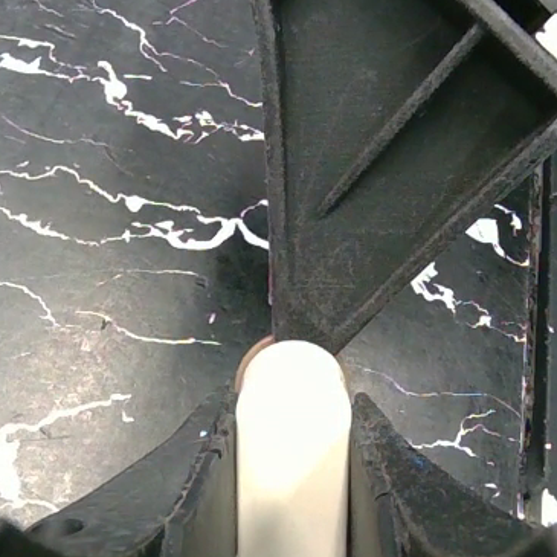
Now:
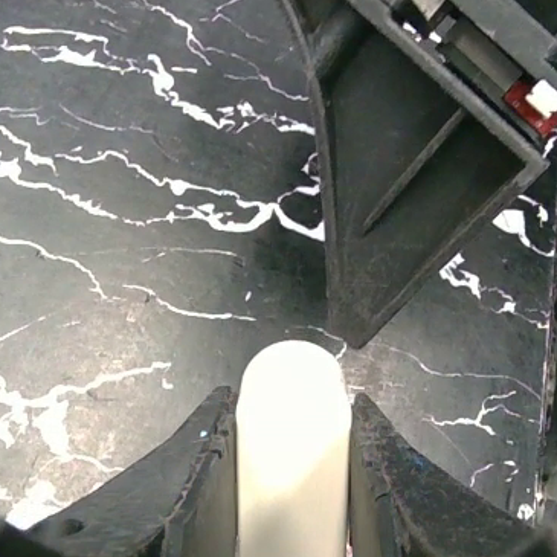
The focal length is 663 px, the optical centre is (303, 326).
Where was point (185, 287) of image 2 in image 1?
[144, 311]
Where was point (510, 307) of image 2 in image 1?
[486, 321]
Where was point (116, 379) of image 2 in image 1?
[72, 414]
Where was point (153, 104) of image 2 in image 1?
[105, 114]
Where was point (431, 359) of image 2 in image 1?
[406, 379]
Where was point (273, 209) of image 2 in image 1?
[237, 225]
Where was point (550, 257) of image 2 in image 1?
[525, 266]
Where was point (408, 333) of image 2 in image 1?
[382, 352]
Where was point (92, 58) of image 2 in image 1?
[37, 66]
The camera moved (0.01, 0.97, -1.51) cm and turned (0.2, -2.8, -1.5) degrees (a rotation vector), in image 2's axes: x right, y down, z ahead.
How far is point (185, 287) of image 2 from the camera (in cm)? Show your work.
In image 1: (144, 311)
Lens distortion: small
Corrected for the turn = (144, 311) rotated by (-0.2, 2.8, 1.5) degrees = (178, 310)
Parallax in y = 310 - 287 = 23 px
Pixels from centre = 310 - 326 = -16 px
Depth = (focal length * move down - pixels from centre * move ahead) / parallax = (663 * 0.97 - (-16) * (-1.51)) / 23 = (643.11 - 24.16) / 23 = 618.95 / 23 = 26.9 cm
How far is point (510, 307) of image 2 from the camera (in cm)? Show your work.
In image 1: (486, 321)
Lens distortion: small
Corrected for the turn = (486, 321) rotated by (-0.2, 2.8, 1.5) degrees = (521, 329)
Parallax in y = 329 - 307 = 22 px
Pixels from centre = 329 - 326 = 3 px
Depth = (focal length * move down - pixels from centre * move ahead) / parallax = (663 * 0.97 - 3 * (-1.51)) / 22 = (643.11 - (-4.53)) / 22 = 647.64 / 22 = 29.4 cm
